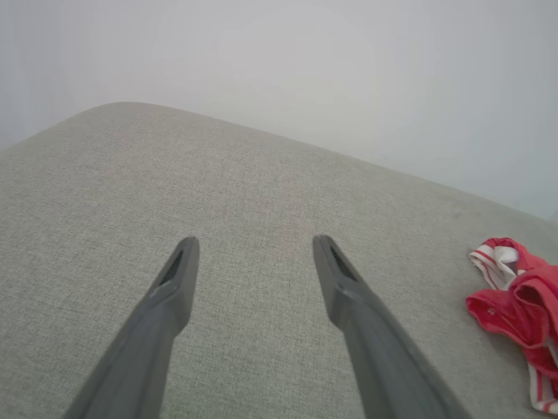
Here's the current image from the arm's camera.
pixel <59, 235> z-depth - 21 centimeters
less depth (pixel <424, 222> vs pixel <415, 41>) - pixel <424, 222>
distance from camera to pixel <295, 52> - 56 centimeters
